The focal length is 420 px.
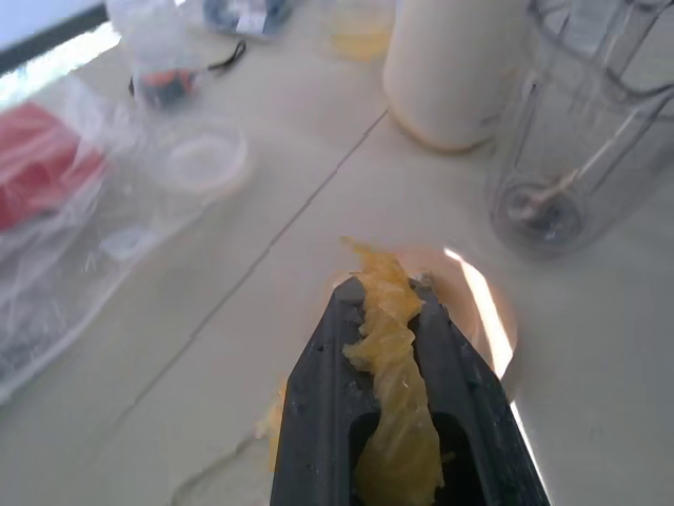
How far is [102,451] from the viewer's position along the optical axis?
275 millimetres

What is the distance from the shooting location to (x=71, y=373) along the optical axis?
0.992ft

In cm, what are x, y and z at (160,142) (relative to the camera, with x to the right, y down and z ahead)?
(-17.8, -11.3, 41.9)

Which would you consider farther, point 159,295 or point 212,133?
point 212,133

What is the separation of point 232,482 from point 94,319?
6.63 inches

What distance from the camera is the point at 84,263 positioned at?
0.335 meters

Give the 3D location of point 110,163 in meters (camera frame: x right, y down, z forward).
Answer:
(-0.207, -0.082, 0.376)

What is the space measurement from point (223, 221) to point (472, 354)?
33.3 centimetres

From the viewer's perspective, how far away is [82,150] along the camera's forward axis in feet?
1.183

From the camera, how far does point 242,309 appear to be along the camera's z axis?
32.8 centimetres

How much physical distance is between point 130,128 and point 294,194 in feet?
0.573

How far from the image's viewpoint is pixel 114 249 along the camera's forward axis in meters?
0.351

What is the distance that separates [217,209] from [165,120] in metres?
0.135

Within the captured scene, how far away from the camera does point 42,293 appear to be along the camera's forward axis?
12.35 inches

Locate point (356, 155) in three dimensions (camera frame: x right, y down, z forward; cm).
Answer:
(2.0, -9.9, 41.7)

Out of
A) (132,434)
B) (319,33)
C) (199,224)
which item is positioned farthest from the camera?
(319,33)

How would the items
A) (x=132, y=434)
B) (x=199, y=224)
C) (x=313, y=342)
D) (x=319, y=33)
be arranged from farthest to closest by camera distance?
(x=319, y=33)
(x=199, y=224)
(x=132, y=434)
(x=313, y=342)

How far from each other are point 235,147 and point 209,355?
219mm

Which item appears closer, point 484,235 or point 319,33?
point 484,235

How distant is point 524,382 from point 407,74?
0.282 m

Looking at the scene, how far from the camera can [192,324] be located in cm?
32.2

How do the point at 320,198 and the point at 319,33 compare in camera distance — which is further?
the point at 319,33

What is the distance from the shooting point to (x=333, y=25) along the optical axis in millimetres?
539
